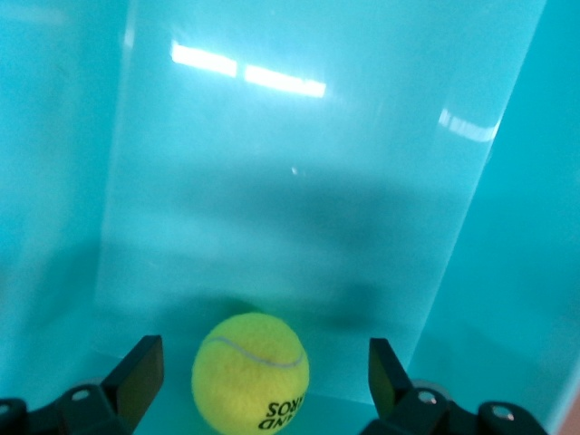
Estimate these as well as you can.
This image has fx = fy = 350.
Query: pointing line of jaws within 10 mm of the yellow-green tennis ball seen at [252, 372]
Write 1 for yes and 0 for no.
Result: 0
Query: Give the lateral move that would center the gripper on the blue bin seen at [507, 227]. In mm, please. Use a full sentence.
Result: The off-center distance of the blue bin seen at [507, 227] from the gripper centerline is 131 mm to the right.
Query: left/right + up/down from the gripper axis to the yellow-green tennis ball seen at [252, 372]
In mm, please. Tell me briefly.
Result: Shift 10 mm to the left and 23 mm down.
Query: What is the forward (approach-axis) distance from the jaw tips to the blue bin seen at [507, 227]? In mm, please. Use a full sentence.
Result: Along the gripper's pointing direction, the blue bin seen at [507, 227] lies ahead of the fingertips by 35 mm.
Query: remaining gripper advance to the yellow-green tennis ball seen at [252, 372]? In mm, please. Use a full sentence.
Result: The forward distance from the fingertips along the tool axis to the yellow-green tennis ball seen at [252, 372] is 18 mm.
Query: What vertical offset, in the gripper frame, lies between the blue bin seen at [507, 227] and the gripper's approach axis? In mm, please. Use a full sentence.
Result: In the end effector frame, the vertical misalignment between the approach axis and the blue bin seen at [507, 227] is 51 mm up.
